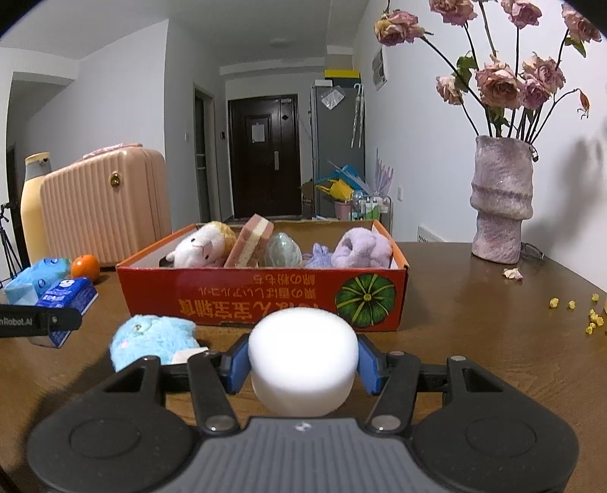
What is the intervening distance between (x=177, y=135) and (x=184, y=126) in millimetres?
263

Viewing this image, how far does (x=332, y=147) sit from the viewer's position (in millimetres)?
2761

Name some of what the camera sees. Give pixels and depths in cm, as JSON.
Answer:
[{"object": "purple slipper", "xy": [362, 248], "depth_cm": 29.5}, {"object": "white foam cylinder", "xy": [302, 360], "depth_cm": 11.4}, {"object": "pink sponge", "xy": [252, 242], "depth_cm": 31.2}, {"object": "red cardboard box", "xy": [262, 303], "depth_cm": 28.0}, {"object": "white sheep plush", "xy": [201, 246], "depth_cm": 32.1}, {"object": "light blue plush toy", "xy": [154, 341], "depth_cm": 21.4}]

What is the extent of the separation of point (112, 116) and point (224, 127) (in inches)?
87.25

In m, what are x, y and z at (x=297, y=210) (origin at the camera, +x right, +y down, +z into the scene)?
(-0.122, -1.096, 4.796)

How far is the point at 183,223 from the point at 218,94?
2.42 meters

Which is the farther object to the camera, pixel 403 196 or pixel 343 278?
pixel 403 196

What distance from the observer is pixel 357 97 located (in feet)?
8.30

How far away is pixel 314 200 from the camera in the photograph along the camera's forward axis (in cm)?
302.7

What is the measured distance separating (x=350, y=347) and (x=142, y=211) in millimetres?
486

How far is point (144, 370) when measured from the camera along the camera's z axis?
7.7 cm

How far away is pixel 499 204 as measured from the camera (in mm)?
408

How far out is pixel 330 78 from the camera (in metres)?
2.56

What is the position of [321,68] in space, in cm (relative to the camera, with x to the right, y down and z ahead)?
(27.0, -329.7, 366.4)

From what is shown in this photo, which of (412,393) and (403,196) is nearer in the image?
(412,393)

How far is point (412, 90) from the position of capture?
1271mm

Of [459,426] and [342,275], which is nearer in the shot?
[459,426]

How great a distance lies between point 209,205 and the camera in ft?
12.62
